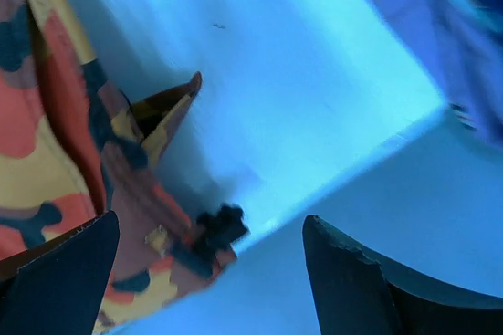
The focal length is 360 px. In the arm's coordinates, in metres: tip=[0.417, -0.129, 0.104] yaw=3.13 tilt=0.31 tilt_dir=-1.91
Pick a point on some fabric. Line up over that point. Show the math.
Fabric: at (468, 64)
Spot straight below the gripper: (198, 123)
Gap right in the image ≈ 0.136 m
Gap up in the image ≈ 0.044 m
Image right, in the arm's axes = (cos(yaw), sin(yaw)) = (cos(3.13), sin(3.13)) = (-1.000, 0.012)
Image up, in the arm's axes = (-sin(yaw), cos(yaw)) = (-0.012, -1.000)
Move = gap right · image right + gap up · image up = 0.136 · (-1.000, 0.012) + 0.044 · (-0.012, -1.000) = (-0.137, -0.042) m
Target = tip + move = (0.417, -0.129) + (-0.137, -0.042) = (0.280, -0.171) m
Distance to move = √((-0.137)² + (-0.042)²) = 0.143 m
Already lined up (within 0.02 m)? 0.143 ≥ 0.02, so no
